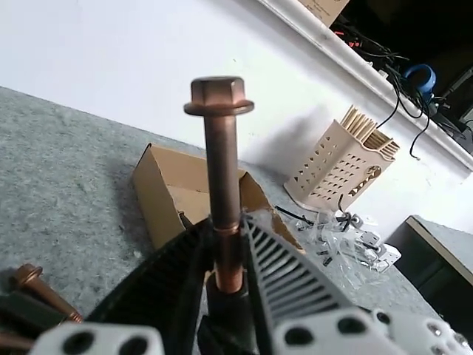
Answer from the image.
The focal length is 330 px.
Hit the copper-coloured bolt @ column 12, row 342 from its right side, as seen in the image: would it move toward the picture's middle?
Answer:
no
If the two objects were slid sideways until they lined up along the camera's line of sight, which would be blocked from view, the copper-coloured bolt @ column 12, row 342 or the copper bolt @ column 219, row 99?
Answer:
the copper-coloured bolt
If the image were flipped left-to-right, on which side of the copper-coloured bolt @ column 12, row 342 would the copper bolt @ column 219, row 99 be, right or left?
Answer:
left
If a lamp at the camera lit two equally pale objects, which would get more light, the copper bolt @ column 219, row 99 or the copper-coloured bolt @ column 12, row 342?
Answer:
the copper bolt
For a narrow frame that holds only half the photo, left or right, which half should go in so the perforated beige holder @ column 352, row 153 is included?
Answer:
right
